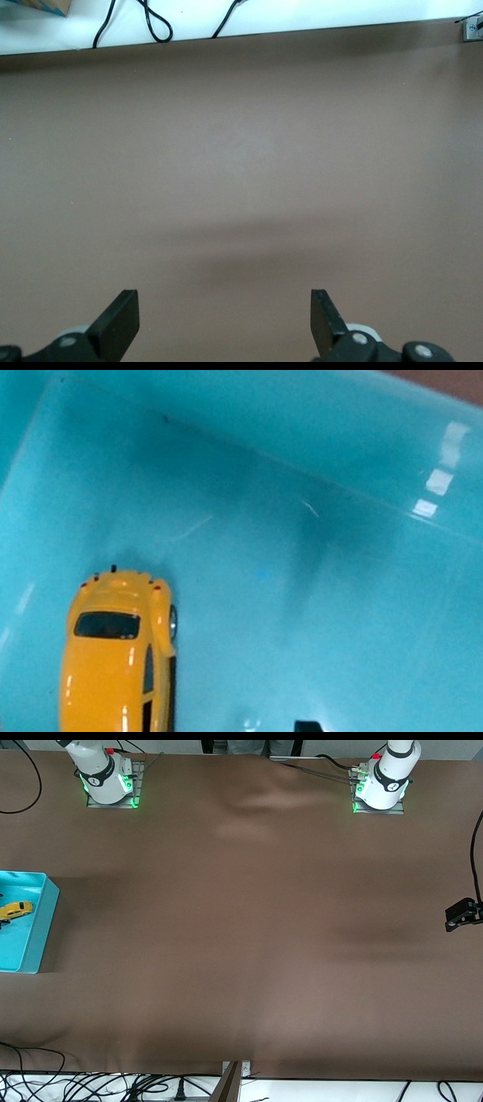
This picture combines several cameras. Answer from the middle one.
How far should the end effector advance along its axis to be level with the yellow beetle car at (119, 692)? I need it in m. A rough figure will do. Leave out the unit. 0.03
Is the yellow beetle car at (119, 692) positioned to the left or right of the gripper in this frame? left
